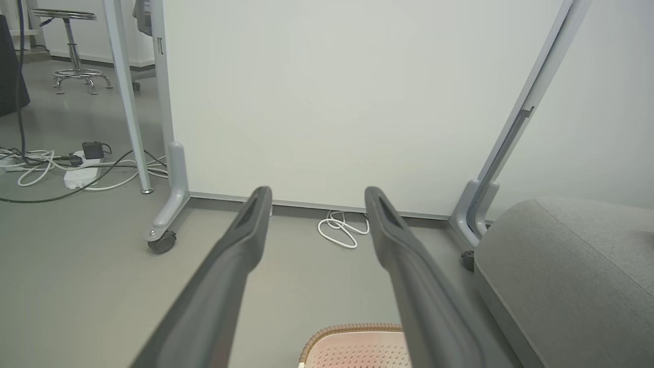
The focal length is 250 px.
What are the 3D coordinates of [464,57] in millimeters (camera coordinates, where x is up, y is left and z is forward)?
(311, -358, 639)

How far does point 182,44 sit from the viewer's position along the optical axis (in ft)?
1.90

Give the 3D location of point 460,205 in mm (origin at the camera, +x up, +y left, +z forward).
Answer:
(-104, -475, 885)

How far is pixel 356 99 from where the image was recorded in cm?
67.3

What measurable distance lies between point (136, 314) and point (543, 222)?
2.886ft

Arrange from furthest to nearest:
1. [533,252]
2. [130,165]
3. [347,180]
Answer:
[130,165] → [347,180] → [533,252]

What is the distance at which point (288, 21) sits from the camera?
57.2 cm

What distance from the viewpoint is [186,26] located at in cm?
56.1

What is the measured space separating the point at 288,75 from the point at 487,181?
0.73 meters

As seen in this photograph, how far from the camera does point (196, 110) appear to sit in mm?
657

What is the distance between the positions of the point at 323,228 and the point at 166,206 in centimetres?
47.7

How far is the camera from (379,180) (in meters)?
0.81

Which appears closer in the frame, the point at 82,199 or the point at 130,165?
the point at 82,199

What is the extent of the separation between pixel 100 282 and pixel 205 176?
1.164 feet

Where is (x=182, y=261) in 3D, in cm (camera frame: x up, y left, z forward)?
(-22.3, 37.9, 64.2)

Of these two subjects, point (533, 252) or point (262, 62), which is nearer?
point (533, 252)

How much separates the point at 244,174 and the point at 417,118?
21.14 inches

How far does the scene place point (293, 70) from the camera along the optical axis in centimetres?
62.6

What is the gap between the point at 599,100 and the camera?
2.336ft

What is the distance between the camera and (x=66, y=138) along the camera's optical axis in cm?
111.5

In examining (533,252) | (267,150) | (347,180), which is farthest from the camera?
(347,180)

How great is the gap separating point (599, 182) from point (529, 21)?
0.69 metres

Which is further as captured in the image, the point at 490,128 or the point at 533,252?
the point at 490,128
